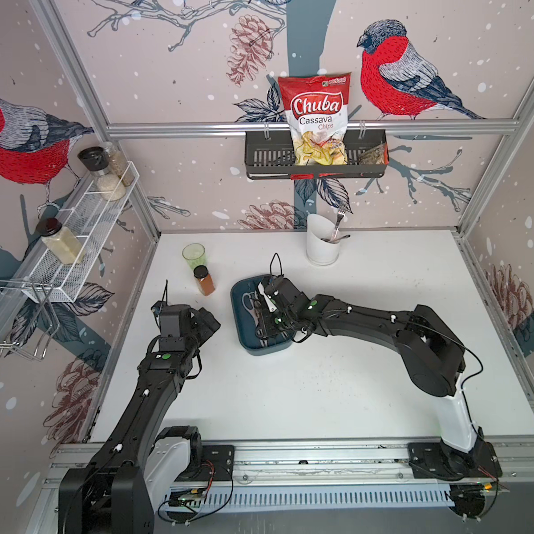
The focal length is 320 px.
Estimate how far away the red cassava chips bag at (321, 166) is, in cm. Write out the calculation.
Edges: (295, 166), (347, 165)
True size ≈ 14.6 cm
Size in pixels = √((347 - 295)² + (166 - 165)²) = 52 px
Depth = focal length × true size / size in pixels = 320 × 14.6 / 52 = 89.8 cm
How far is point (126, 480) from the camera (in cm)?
39.7
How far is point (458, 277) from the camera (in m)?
1.09
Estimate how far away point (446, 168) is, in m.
1.11
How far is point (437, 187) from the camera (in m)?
1.17
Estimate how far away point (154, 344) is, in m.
0.65
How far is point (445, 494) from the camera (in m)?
0.71
